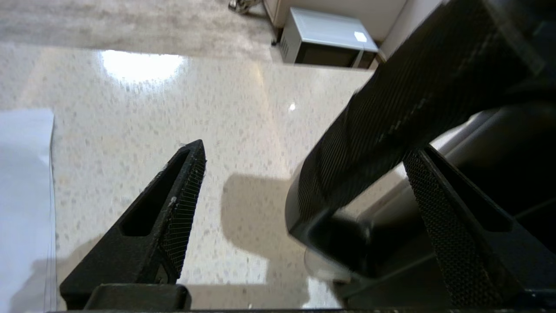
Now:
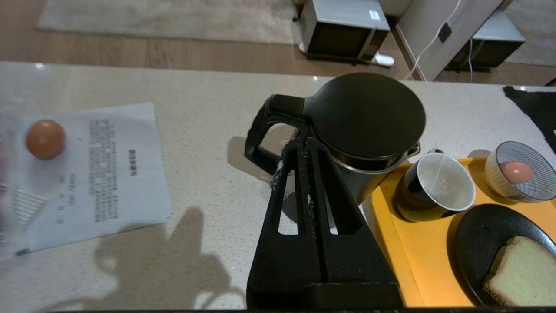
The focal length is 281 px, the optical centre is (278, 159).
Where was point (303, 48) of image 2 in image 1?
hidden
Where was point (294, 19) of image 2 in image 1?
[273, 43]
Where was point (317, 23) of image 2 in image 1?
[301, 43]
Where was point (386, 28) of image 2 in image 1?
[374, 49]
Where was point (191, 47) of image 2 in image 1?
hidden
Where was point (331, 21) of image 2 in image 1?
[317, 41]
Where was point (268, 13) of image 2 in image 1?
[245, 37]
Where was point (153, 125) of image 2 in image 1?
[44, 159]
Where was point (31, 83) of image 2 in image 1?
out of view
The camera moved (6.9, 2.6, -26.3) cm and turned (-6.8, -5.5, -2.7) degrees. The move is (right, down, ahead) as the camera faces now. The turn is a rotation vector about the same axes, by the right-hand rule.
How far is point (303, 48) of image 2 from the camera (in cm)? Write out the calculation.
Match in image 1: hidden, so can't triangulate
Estimated depth ≈ 191.4 cm
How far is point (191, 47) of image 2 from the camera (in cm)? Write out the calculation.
Match in image 1: hidden, so can't triangulate
Estimated depth ≈ 175.0 cm
